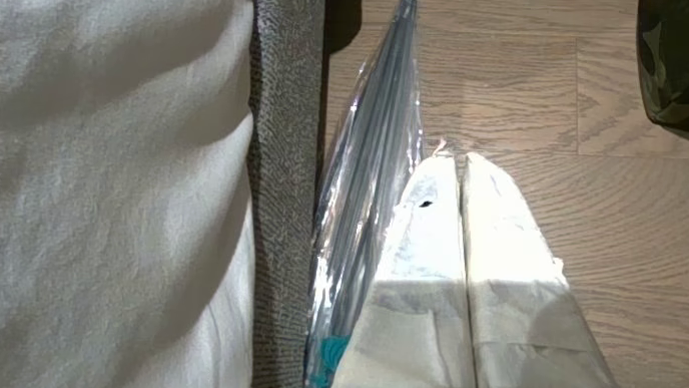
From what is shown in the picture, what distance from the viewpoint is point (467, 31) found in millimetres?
707

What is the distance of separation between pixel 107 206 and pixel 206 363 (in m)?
0.094

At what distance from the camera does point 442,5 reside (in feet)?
2.352

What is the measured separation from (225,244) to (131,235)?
7.4 cm

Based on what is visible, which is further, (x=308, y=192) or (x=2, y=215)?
(x=308, y=192)

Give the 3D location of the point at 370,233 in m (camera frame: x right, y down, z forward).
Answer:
(0.025, 0.038, 0.624)

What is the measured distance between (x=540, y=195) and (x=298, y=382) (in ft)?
1.077

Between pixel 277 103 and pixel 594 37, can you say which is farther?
pixel 594 37

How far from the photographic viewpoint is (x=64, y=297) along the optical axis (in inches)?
7.17

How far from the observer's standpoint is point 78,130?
19.4cm

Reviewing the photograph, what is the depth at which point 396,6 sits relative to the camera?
71.5 cm

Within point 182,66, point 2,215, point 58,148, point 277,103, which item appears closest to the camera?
point 2,215

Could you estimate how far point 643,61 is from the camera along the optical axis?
0.667m

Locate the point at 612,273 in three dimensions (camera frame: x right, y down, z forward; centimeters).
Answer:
(26.7, 7.9, 63.1)

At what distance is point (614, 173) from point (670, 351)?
0.603ft

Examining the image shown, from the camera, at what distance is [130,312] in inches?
8.50

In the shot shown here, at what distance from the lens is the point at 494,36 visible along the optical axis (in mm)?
702

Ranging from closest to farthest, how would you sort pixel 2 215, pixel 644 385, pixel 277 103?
pixel 2 215
pixel 277 103
pixel 644 385

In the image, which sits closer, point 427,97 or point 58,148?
point 58,148

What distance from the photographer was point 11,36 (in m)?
0.166

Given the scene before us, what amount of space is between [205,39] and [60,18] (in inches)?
3.64

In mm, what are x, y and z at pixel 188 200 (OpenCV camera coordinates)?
(-60, 2, 257)

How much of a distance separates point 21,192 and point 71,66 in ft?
0.135
